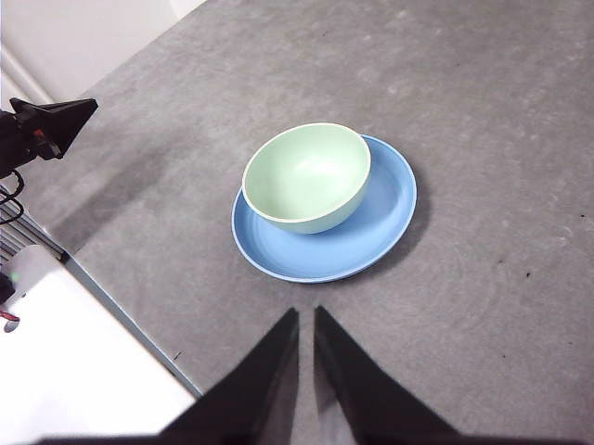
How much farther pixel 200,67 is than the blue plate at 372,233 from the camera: 28.4 cm.
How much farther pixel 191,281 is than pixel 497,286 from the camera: 8.7 cm.
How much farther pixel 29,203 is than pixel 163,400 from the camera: 22.4 cm.
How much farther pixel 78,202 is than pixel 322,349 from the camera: 47.9 cm.
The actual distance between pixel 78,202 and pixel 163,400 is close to 32.8 cm.
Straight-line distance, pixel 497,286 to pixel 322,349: 31.4 cm.
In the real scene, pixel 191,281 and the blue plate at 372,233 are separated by 20.0 cm, point to point.
